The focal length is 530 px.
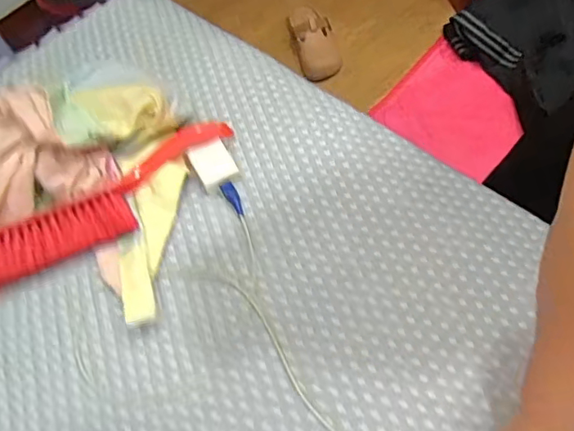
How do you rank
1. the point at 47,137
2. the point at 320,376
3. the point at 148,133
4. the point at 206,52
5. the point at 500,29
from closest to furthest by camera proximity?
the point at 320,376, the point at 47,137, the point at 148,133, the point at 206,52, the point at 500,29

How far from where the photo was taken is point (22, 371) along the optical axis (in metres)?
0.556

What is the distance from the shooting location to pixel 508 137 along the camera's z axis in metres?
1.201

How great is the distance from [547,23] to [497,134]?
31.8 centimetres

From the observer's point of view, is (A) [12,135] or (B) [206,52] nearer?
(A) [12,135]

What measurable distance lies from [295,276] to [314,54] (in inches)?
36.51

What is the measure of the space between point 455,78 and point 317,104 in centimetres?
74.7

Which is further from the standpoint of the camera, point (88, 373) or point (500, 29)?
point (500, 29)

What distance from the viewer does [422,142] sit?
1.242 meters

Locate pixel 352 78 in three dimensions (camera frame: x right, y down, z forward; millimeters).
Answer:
(169, -355, 1354)

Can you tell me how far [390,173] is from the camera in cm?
63.1

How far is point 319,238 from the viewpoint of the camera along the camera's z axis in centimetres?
59.5

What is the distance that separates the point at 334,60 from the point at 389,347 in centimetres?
99.9

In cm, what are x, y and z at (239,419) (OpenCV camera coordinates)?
(-4.5, 19.5, 50.7)

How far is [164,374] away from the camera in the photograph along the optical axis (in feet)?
1.771

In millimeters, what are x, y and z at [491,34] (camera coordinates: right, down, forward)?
(505, -445, 1279)

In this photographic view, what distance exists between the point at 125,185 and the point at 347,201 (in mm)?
258

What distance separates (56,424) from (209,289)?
0.197 metres

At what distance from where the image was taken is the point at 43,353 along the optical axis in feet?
1.846

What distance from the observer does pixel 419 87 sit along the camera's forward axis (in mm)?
1318

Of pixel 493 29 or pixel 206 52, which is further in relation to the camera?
pixel 493 29

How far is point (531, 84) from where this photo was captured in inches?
49.12

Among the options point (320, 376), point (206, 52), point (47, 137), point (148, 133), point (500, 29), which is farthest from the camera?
point (500, 29)
